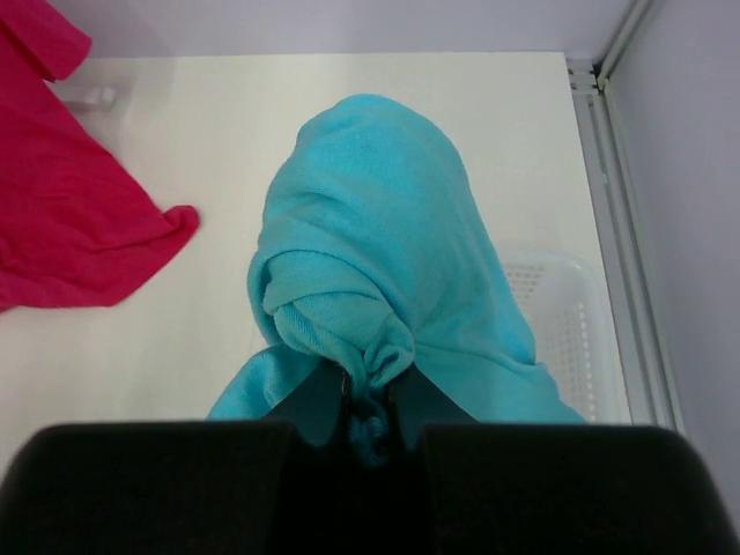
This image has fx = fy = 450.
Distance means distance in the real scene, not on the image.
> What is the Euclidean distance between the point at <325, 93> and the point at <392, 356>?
Best guess: 67.2 cm.
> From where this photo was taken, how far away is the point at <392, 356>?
10.4 cm, roughly.
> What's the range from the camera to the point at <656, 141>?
I'd estimate 60.4 cm.
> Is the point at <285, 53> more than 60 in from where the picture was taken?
No
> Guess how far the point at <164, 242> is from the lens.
59.9 cm or so.
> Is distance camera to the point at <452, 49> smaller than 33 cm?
No
